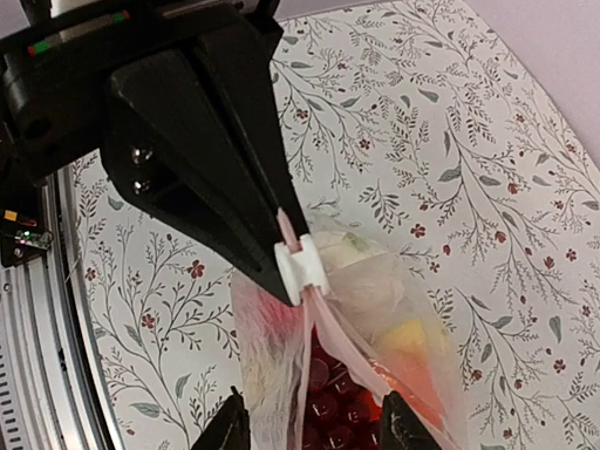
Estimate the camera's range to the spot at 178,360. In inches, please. Somewhere near 15.0 in.
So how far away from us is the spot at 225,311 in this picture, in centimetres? I'd estimate 40.3 cm.
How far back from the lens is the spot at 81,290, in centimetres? Maybe 40.7 cm.
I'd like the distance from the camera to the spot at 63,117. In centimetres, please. About 8.7 cm.
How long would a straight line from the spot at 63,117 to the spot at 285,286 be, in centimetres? They're about 7.4 cm apart.
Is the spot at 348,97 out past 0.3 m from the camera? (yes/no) Yes
